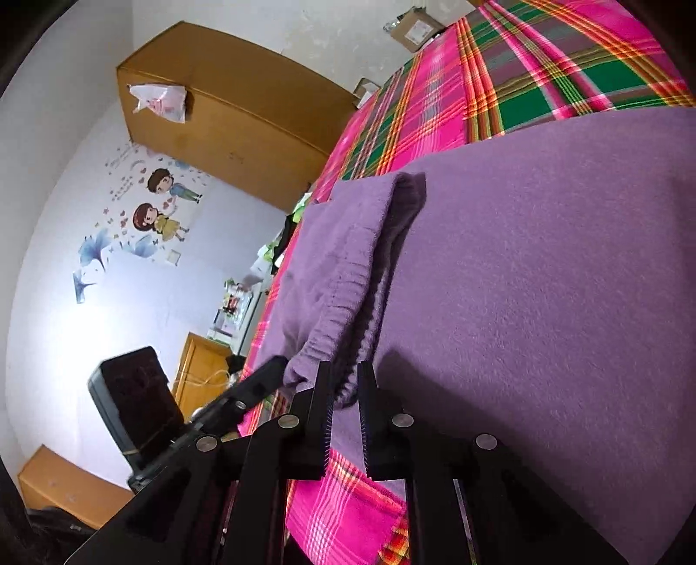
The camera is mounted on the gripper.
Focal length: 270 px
The range from the camera to the low cabinet at <200, 370> is 146.5 centimeters.
The front-to-back separation from the spot at <229, 320> back to the spot at <253, 228> is 33.0 centimeters.
The distance between the camera and the folded cloth at <521, 282> comes out to 7.3 centimeters.
